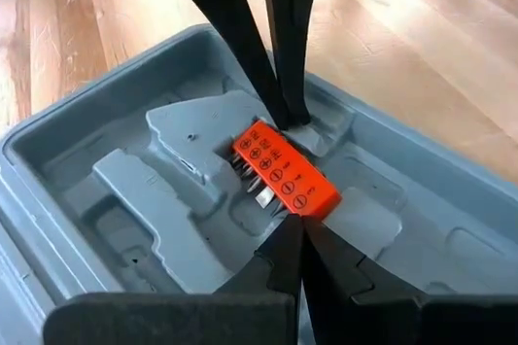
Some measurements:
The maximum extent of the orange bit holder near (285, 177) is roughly 5 centimetres.
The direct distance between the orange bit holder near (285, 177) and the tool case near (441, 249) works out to 7 centimetres.
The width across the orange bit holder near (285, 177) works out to 2 centimetres.
